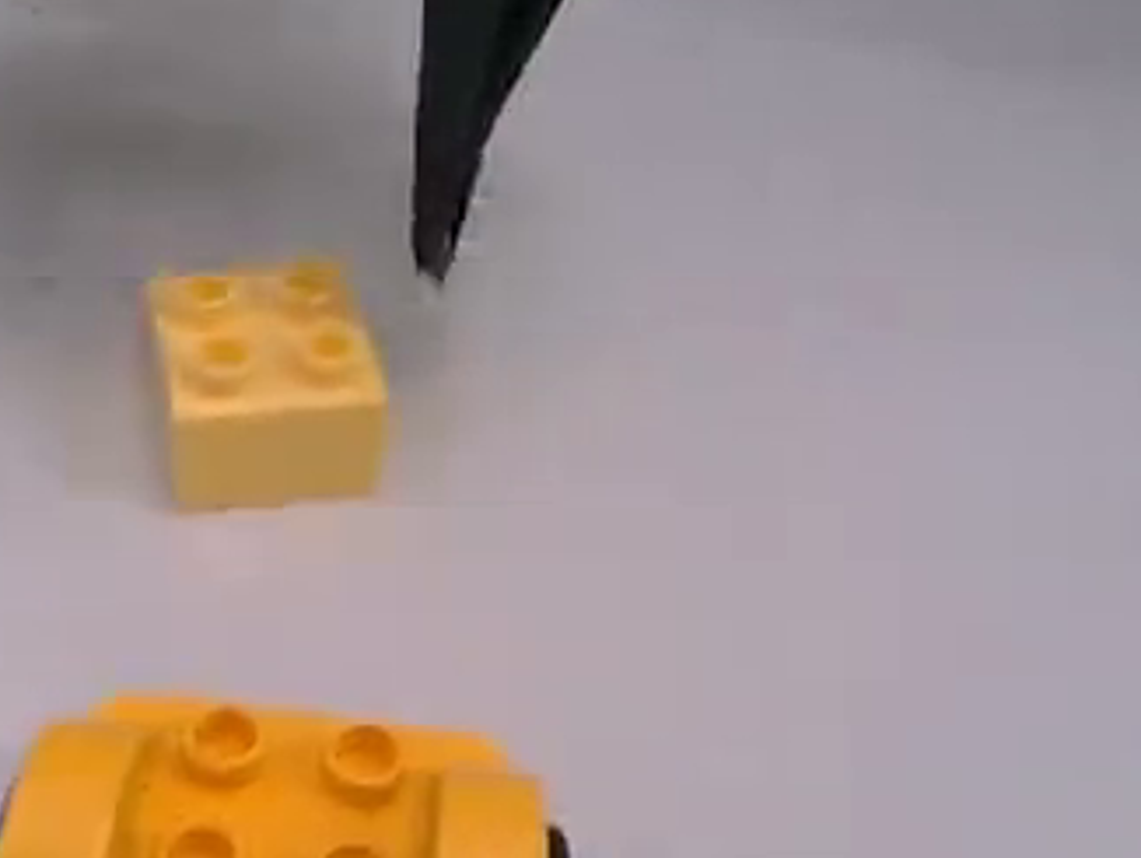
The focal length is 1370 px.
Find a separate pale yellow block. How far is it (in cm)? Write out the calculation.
Position in the image: (274, 383)
Edge pixels: (166, 398), (378, 372)
Size in the image = sqrt((378 - 166)^2 + (398 - 372)^2) = 214 px
Physical size: about 3.1 cm
Depth = focal length * physical size / size in the image = 1370 * 3.1 / 214 = 19.8 cm
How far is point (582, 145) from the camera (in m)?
0.29
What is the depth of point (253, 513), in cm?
21.0
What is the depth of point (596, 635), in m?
0.20
